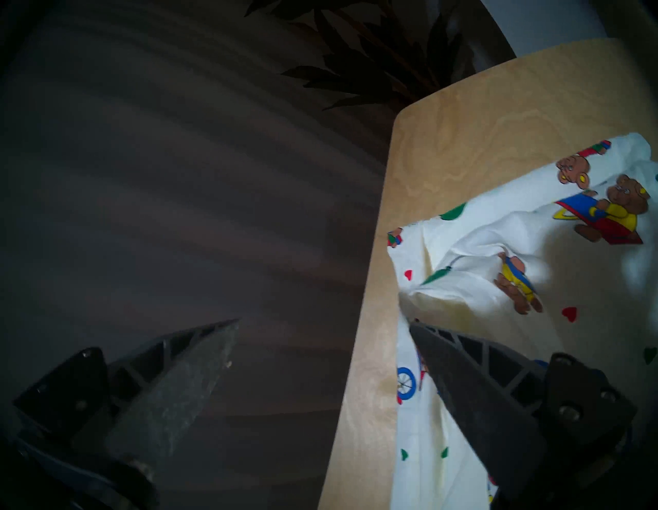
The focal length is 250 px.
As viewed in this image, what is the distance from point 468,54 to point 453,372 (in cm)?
129.3

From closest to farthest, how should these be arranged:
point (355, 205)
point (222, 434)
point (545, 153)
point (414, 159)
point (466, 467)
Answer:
point (466, 467) → point (545, 153) → point (414, 159) → point (222, 434) → point (355, 205)

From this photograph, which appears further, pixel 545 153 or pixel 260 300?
pixel 260 300

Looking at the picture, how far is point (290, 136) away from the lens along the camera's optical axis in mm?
795

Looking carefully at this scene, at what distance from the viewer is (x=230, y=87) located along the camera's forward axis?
68.2 centimetres

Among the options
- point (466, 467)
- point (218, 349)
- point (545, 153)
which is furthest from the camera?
point (545, 153)

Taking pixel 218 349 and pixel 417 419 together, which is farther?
pixel 417 419

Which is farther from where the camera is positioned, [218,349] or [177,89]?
[177,89]

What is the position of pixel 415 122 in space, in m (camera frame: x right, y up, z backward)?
(0.107, 0.155, -0.282)

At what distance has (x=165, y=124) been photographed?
1.905 feet

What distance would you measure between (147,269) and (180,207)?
17.1 centimetres

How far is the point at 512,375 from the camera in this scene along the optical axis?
64 mm

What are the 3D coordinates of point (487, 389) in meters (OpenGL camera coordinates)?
(0.044, -0.037, -0.061)

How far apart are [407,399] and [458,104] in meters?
0.285

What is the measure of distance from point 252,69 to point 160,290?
71.3 centimetres

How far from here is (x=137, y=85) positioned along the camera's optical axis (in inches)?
20.97

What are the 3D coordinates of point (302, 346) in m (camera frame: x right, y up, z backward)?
(-0.076, -0.306, -0.809)

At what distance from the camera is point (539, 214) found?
12.5 centimetres

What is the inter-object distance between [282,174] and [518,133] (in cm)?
68.1

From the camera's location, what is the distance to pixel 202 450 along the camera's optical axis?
2.013ft

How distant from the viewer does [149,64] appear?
0.545 meters

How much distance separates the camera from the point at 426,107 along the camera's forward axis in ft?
0.898

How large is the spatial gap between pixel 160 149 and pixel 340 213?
0.594 m
